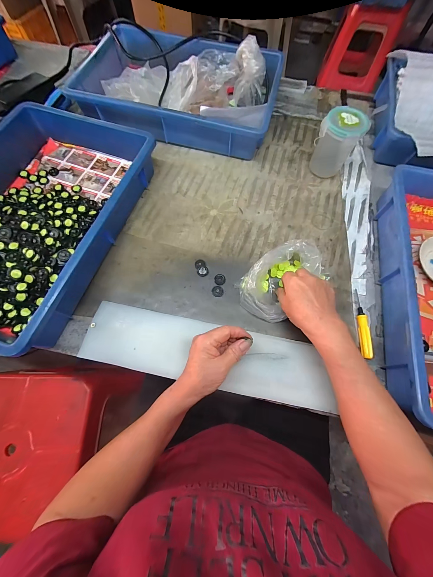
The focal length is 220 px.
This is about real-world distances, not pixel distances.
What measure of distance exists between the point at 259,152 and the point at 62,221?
0.437m

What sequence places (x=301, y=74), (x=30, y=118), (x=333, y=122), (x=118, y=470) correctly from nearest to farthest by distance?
(x=118, y=470) → (x=333, y=122) → (x=30, y=118) → (x=301, y=74)

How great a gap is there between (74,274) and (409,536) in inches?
18.10

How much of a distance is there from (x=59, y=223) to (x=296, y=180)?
48.2 cm

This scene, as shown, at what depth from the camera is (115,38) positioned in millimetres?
509

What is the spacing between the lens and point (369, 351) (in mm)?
341

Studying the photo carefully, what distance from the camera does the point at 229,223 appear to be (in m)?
0.442

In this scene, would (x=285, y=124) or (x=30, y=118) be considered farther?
(x=285, y=124)

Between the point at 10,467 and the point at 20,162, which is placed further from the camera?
the point at 20,162

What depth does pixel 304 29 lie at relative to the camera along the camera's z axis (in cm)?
164.5

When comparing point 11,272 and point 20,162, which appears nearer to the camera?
point 11,272

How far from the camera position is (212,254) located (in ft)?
1.353

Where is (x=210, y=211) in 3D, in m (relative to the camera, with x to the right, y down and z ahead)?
(-0.012, -0.159, 0.450)

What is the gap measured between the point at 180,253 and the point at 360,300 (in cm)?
33.7

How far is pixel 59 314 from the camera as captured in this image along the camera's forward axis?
1.033 ft

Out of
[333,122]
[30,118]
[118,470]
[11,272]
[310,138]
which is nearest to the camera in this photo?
[118,470]

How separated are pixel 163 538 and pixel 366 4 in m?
1.938

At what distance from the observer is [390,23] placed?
1.063m

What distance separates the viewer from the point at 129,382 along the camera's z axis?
1.956 ft

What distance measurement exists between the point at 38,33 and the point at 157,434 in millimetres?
2161

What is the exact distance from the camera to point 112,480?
0.245 m

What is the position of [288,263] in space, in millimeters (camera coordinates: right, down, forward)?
(133, -46, 405)

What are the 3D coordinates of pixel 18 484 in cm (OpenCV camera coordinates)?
(-36.7, 36.2, 40.5)
